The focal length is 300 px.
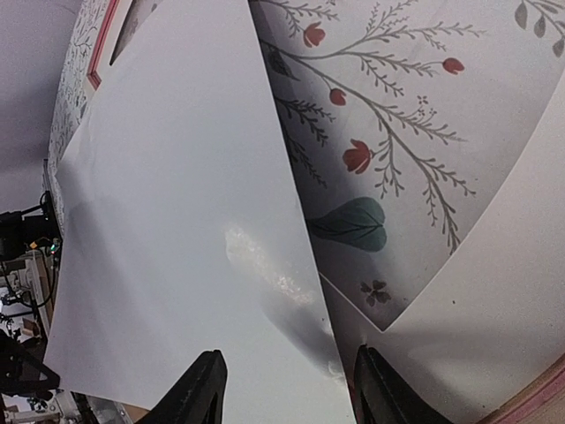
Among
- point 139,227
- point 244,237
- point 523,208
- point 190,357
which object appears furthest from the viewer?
point 139,227

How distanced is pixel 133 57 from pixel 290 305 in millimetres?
228

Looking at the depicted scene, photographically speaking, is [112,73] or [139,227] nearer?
[139,227]

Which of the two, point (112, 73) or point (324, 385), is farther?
point (112, 73)

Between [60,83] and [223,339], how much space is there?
2.044 ft

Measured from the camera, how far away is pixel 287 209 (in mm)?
125

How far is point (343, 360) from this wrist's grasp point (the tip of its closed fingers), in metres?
0.032

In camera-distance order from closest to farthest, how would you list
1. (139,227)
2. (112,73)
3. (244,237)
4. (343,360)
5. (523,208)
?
(523,208) < (343,360) < (244,237) < (139,227) < (112,73)

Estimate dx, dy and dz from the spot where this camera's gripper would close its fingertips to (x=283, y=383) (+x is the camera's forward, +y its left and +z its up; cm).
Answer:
(3.3, 0.1, -3.0)

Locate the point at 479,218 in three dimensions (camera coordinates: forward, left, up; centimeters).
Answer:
(8.0, -6.0, -0.3)

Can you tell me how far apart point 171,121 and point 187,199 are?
0.168 feet

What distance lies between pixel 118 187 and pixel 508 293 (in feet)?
0.867

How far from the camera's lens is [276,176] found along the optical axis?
127 mm

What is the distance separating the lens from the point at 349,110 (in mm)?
105

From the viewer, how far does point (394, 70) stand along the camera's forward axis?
0.092m

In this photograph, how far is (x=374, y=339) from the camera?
10.4cm

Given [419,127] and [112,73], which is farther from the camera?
[112,73]

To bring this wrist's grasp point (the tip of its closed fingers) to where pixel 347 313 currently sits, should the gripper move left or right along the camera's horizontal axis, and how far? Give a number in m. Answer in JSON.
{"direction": "right", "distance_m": 0.023}

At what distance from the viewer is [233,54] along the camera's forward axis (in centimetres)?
13.9

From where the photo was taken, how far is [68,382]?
0.248m

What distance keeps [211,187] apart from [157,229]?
0.066m

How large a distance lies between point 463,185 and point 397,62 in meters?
0.048

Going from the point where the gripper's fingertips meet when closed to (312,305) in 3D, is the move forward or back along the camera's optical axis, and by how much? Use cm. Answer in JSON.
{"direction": "forward", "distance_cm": 2.4}

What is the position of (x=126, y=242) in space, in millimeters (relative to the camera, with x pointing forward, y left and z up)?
(222, 129, -26)

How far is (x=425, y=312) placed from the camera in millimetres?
92

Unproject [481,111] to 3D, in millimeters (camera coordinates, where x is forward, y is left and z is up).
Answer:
(76, -61, 31)

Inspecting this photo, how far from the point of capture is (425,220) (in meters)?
0.091
